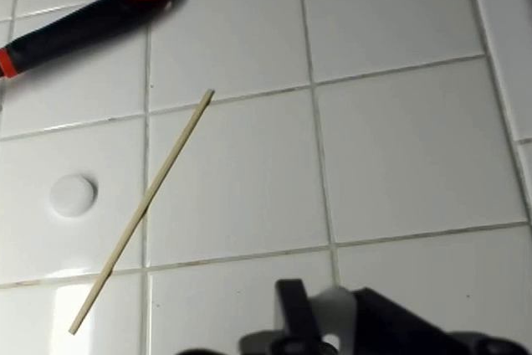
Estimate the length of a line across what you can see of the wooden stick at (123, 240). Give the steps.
Actual size ≈ 18.1 cm
Opposite edges: (70, 333), (210, 89)
Apparent size = √((210 - 70)² + (333 - 89)²) = 281 px
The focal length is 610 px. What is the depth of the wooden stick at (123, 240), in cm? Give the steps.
Distance = focal length × actual size / apparent size = 610 × 18.1 / 281 = 39.3 cm
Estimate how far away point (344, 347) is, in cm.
15.4
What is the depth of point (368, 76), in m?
0.383
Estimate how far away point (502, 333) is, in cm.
30.4
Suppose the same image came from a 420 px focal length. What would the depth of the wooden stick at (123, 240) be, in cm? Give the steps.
Distance = focal length × actual size / apparent size = 420 × 18.1 / 281 = 27.1 cm
